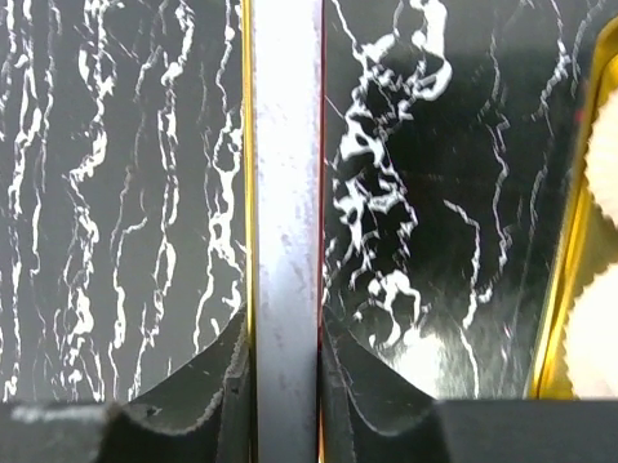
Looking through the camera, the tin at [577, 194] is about 21.5 centimeters away.
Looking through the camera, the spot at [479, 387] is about 25.4 centimeters away.
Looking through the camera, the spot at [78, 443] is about 3.2 centimeters away.
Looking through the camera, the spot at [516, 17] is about 24.0 centimeters away.
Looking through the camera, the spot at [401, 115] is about 27.3 centimeters away.
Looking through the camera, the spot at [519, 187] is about 24.2 centimeters away.
